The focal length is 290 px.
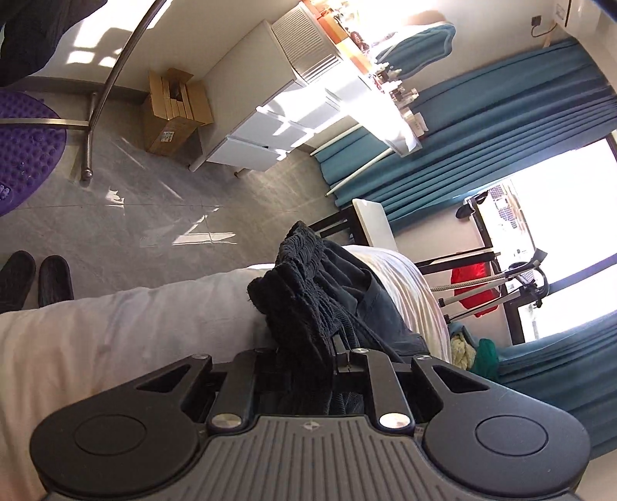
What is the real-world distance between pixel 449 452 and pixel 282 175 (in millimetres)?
1841

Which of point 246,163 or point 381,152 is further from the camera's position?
point 381,152

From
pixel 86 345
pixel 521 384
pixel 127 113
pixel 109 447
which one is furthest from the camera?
pixel 521 384

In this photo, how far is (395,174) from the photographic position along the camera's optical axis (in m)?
1.940

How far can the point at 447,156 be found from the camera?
175.6cm

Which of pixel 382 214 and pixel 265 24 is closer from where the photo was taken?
pixel 265 24

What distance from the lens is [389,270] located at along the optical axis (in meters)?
0.731

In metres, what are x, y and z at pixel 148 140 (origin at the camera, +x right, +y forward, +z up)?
(-0.679, 0.962, 0.521)

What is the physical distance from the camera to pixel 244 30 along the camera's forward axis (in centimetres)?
86.6

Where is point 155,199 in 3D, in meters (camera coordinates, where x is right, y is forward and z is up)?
(-0.612, 0.973, 0.260)

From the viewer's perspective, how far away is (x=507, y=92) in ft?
4.588

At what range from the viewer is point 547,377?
1.433m

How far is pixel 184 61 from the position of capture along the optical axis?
90.9 cm

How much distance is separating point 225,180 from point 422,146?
4.522ft

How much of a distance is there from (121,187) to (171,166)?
278 millimetres

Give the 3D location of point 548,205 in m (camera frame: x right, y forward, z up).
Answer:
(1.783, 1.589, 0.464)

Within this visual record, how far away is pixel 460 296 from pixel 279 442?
1678mm

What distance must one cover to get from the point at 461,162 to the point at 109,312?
6.741 feet

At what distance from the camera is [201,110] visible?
1004 millimetres

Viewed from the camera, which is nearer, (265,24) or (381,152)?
(265,24)

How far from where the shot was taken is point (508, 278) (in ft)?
4.128

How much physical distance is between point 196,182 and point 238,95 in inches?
17.13

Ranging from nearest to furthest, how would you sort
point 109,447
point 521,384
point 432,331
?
1. point 109,447
2. point 432,331
3. point 521,384
